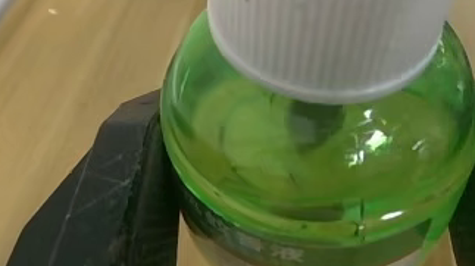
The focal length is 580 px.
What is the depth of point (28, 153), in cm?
27.2
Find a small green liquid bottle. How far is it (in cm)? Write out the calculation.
Location: (316, 203)
Edges: (171, 158), (469, 172)
Size in pixels = √((469 - 171)² + (172 - 158)²) = 298 px
Real size ≈ 3.7 cm
Depth = focal length × real size / size in pixels = 580 × 3.7 / 298 = 7.2 cm
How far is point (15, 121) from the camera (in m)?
0.286
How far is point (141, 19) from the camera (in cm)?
34.2
